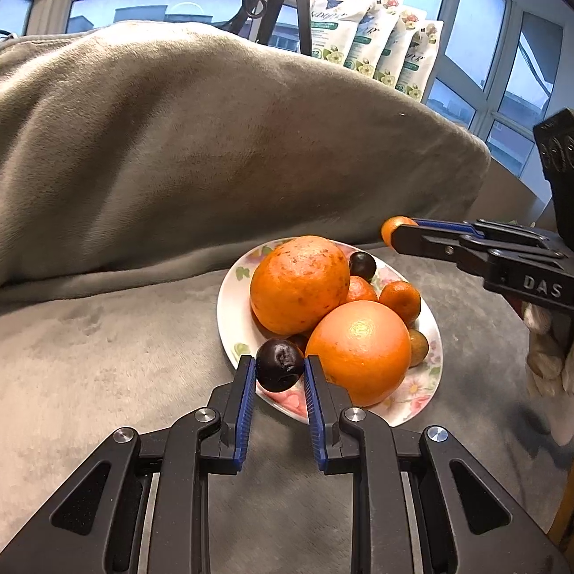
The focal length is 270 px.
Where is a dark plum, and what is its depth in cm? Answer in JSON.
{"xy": [279, 364], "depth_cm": 11.4}
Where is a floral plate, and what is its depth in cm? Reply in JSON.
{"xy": [226, 305], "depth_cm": 18.1}
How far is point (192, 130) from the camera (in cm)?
15.0
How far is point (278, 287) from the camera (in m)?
0.157
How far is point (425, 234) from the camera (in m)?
0.142
